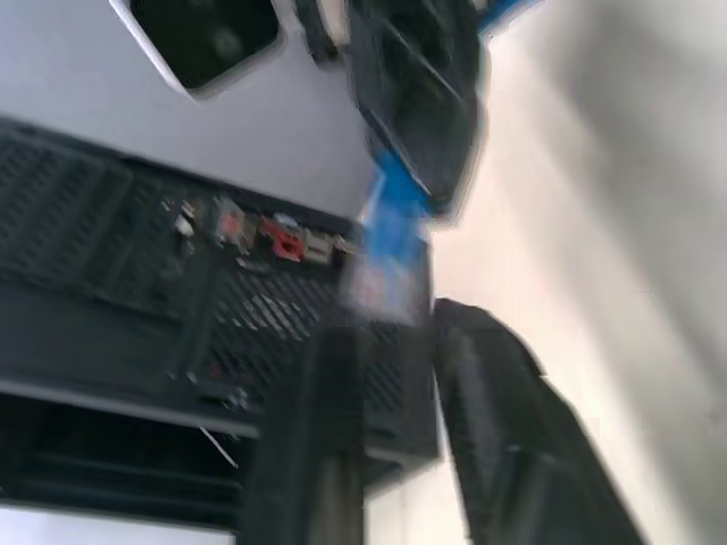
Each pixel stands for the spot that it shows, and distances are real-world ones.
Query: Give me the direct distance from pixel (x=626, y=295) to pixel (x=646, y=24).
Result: 13.1 cm
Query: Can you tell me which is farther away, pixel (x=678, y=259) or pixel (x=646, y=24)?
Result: Pixel (x=646, y=24)
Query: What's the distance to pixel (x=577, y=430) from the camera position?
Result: 6.4 cm
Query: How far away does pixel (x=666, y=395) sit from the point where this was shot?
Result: 14.9 cm
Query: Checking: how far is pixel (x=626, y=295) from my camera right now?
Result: 17.6 cm
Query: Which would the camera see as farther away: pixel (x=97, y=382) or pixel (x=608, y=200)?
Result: Pixel (x=97, y=382)
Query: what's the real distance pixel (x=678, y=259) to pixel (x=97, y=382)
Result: 27.3 cm
